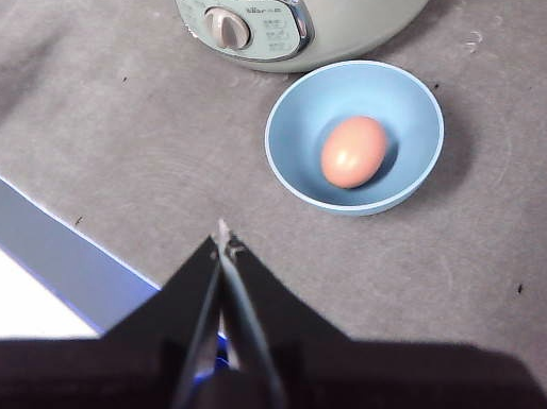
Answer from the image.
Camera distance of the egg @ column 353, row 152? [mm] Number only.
344
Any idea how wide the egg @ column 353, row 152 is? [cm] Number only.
4.2
